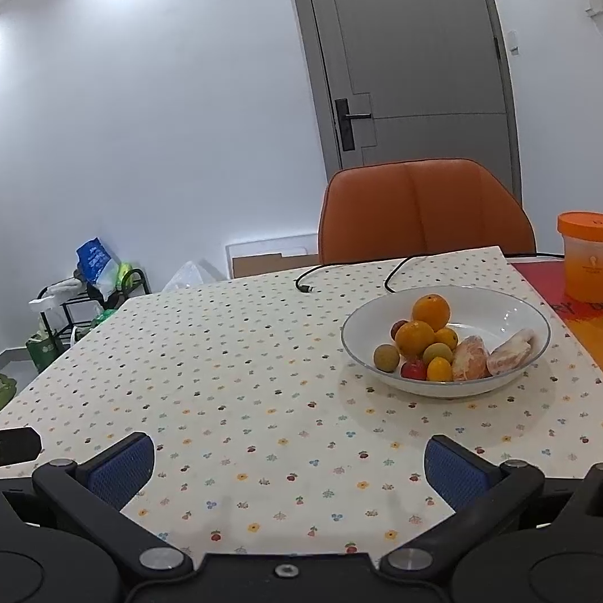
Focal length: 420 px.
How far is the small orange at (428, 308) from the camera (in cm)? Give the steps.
Physical size ≈ 4.0 cm
Edges: (416, 302), (449, 319)
Size in pixels = √((449 - 416)² + (319 - 302)²) = 37 px
Depth = focal length × physical size / size in pixels = 420 × 4.0 / 37 = 45.4 cm
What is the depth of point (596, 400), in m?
0.286
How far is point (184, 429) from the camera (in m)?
0.373
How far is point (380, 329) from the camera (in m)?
0.442
